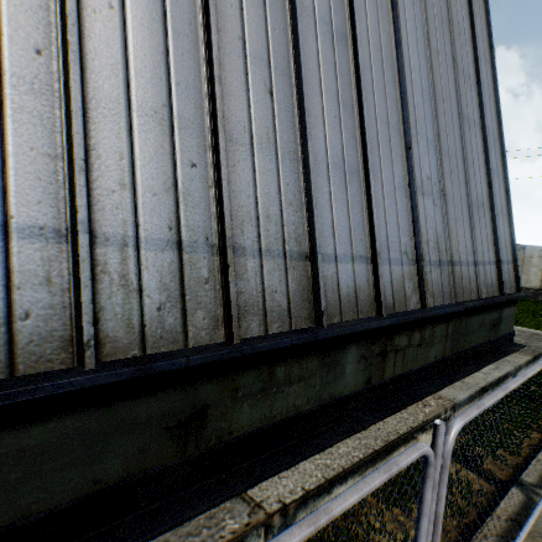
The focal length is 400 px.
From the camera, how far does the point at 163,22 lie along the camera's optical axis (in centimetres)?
421

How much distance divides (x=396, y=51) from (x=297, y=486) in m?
7.62

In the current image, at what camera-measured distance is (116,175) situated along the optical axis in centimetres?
373

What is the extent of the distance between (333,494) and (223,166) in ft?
12.9

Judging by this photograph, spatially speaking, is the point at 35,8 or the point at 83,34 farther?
the point at 83,34

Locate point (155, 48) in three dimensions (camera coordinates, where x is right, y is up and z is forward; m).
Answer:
(-1.15, 2.24, 4.12)

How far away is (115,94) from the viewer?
150 inches

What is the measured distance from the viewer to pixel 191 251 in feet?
13.6

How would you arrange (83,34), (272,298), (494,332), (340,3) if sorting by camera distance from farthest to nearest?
(494,332)
(340,3)
(272,298)
(83,34)

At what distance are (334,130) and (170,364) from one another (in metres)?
4.22

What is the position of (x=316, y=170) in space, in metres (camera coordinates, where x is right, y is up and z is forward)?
(0.66, 1.43, 5.58)

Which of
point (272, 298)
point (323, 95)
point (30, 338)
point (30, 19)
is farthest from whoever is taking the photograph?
point (323, 95)

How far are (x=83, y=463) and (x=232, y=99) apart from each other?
13.1ft

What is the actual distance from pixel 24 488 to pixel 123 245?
204 centimetres

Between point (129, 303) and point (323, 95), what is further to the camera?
point (323, 95)

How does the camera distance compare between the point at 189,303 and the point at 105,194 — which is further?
the point at 189,303

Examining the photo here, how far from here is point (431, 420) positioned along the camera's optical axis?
6124mm

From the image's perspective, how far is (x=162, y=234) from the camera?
13.0 feet

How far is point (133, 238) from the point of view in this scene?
3.76 metres

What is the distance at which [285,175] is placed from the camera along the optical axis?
516 centimetres

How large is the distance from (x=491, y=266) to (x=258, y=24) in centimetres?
814

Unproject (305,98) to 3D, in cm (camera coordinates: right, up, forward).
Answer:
(48, 235, 539)

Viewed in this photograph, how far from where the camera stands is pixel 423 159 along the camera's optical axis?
785 cm
